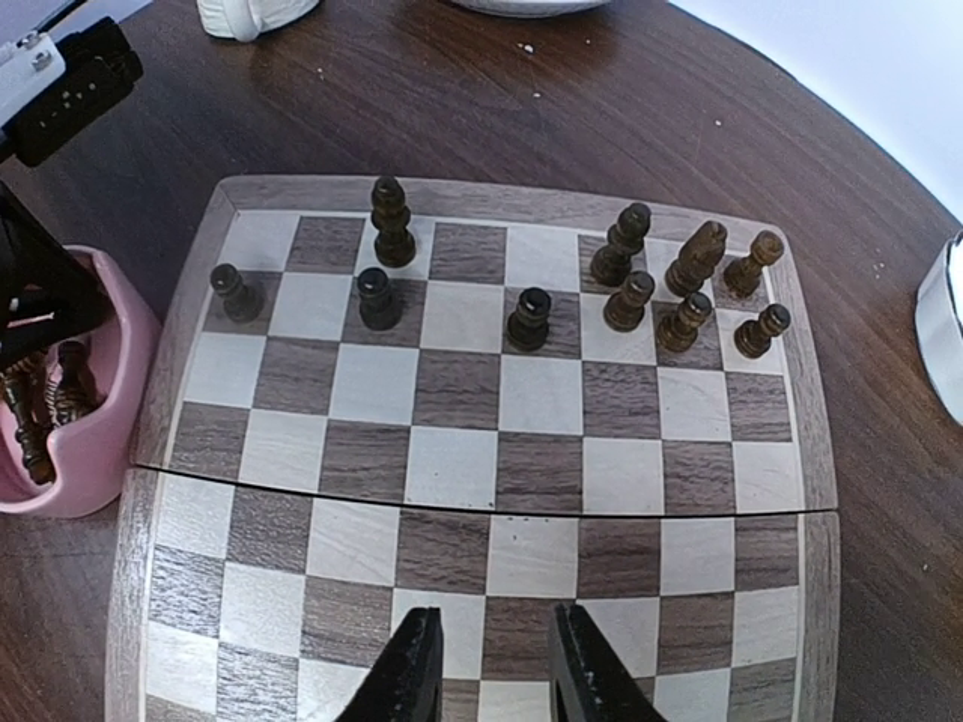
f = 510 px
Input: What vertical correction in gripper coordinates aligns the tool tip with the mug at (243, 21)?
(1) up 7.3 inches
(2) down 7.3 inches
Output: (1)
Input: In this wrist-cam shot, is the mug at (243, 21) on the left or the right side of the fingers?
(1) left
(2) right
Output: (1)
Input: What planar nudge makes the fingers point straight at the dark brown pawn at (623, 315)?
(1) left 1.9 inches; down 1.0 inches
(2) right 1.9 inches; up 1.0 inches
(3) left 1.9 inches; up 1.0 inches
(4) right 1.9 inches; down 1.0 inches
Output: (2)
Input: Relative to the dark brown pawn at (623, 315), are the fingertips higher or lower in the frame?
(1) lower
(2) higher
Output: (1)
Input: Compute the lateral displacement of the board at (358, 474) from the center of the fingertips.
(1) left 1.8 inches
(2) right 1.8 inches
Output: (1)
